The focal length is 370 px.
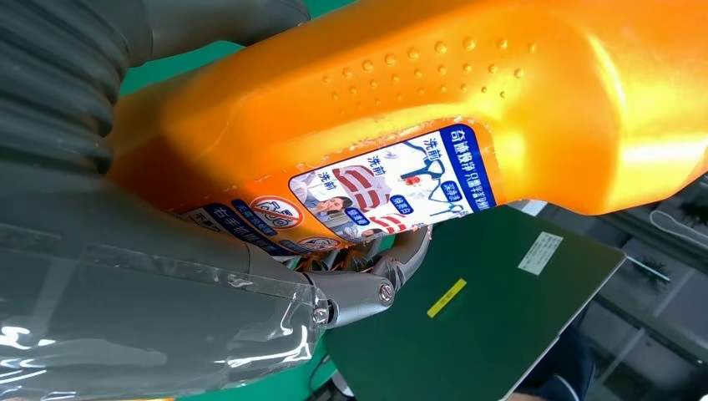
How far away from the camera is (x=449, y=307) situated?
0.770ft

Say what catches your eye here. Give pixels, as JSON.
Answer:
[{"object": "bottle", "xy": [435, 125]}]
